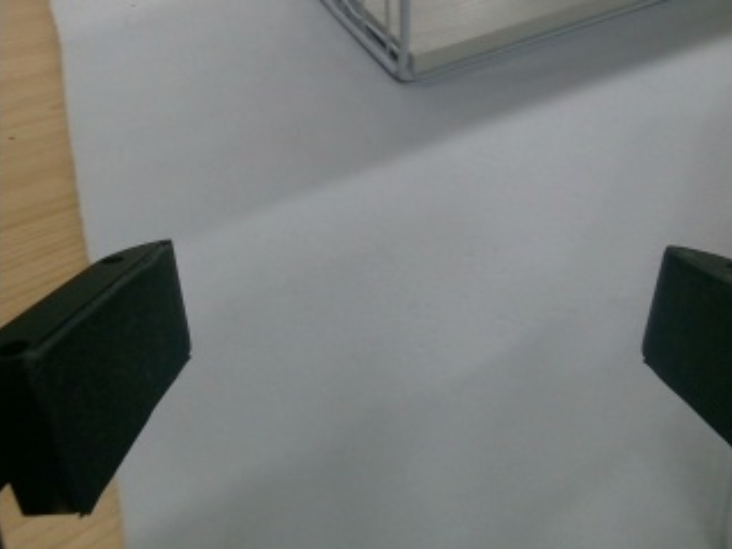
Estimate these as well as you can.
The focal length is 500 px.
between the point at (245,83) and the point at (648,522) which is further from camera the point at (245,83)
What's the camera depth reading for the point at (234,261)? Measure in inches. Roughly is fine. approximately 7 in
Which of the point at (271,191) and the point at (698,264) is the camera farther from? the point at (271,191)
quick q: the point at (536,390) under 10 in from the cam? yes
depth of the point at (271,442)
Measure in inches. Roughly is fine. approximately 6 in
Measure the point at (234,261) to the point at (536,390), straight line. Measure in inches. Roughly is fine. approximately 4 in
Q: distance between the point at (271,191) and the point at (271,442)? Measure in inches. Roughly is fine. approximately 4 in
